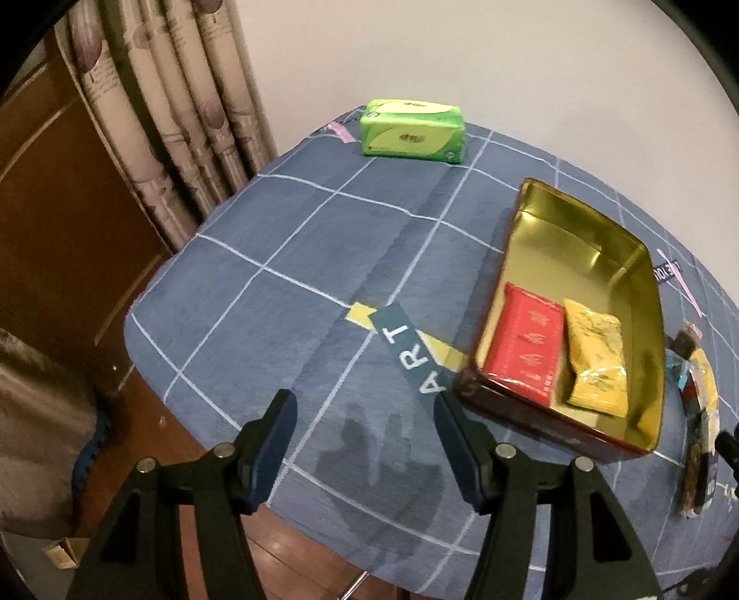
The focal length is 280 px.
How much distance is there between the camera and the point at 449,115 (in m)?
0.29

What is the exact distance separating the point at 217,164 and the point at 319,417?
0.75 metres

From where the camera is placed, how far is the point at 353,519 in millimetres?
150

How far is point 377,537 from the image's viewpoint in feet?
0.47

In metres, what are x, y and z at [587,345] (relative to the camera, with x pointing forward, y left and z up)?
(0.176, -0.180, -0.022)

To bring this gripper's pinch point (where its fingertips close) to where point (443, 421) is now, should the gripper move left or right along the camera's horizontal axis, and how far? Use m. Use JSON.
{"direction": "right", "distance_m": 0.031}

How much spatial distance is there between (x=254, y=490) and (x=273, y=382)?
0.465 feet

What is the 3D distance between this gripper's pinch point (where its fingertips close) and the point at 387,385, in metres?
0.07

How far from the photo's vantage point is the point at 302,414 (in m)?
0.19

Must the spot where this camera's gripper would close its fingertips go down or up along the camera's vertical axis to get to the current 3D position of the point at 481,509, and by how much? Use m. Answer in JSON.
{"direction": "down", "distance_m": 0.018}

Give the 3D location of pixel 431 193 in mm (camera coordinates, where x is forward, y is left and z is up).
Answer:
(292, -76, 141)

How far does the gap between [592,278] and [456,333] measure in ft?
0.59

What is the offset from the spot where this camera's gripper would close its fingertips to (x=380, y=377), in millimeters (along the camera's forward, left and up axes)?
(66, -12, -7)

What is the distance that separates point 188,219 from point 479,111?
719 mm

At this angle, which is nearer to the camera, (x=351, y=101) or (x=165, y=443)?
(x=351, y=101)

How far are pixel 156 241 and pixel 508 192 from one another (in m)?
0.91

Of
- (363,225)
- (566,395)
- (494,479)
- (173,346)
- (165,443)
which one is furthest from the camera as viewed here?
(165,443)

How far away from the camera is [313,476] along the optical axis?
6.49 inches

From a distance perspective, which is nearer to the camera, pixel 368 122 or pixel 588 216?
pixel 588 216

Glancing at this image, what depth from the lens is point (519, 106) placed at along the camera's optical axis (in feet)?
1.06

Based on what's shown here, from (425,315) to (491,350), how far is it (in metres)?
0.06

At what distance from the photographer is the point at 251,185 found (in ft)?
1.07

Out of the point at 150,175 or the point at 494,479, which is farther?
the point at 150,175

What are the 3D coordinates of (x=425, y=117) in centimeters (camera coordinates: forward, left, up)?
(28.2, -7.5, 24.9)

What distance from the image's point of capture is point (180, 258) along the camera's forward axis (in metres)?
0.27

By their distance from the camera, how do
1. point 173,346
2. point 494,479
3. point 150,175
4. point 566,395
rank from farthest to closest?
1. point 150,175
2. point 173,346
3. point 566,395
4. point 494,479

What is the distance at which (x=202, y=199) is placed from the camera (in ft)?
2.01
